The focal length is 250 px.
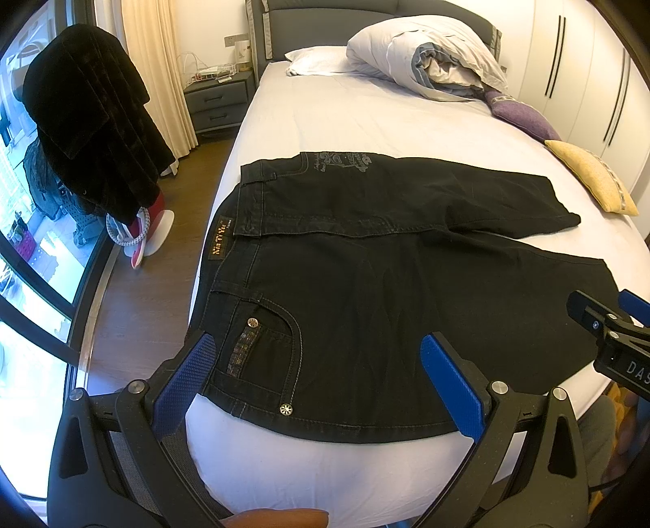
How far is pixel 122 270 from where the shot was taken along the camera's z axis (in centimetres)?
98.1

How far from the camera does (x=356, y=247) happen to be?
31.4 centimetres

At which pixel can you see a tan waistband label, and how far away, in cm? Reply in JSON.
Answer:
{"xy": [221, 240], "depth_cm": 31.8}

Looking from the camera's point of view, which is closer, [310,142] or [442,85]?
[310,142]

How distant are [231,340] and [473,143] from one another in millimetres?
754

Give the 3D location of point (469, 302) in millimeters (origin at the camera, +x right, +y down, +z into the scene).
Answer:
(187, 49, 268)

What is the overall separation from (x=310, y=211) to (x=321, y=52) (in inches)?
55.94

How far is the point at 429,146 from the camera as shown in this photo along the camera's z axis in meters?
0.532

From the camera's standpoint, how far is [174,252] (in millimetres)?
1024

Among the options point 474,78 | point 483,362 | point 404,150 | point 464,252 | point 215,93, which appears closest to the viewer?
point 483,362

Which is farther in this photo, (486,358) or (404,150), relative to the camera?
(404,150)

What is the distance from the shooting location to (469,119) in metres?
0.688

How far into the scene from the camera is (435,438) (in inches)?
7.38

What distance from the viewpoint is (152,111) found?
1.096 m

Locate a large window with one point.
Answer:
(24, 325)

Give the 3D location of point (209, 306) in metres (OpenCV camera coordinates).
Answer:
(-0.120, 0.048, 0.260)

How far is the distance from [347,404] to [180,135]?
1.765 metres

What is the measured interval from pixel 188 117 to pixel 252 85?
1.615 ft

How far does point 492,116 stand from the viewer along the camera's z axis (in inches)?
30.25

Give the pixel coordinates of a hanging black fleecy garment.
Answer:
[89, 134]
